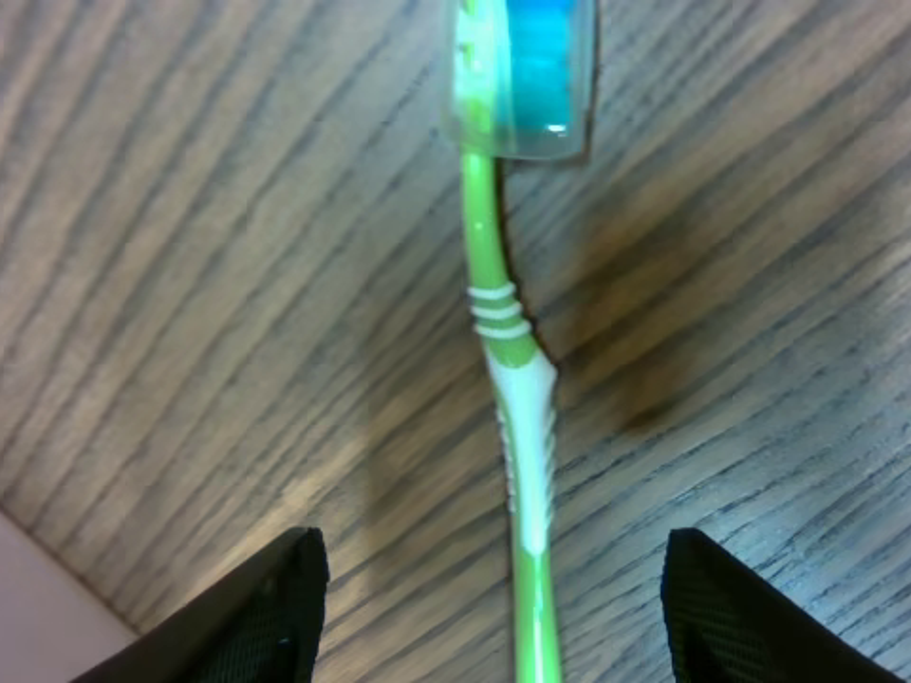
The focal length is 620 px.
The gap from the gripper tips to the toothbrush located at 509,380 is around 3.5 cm.
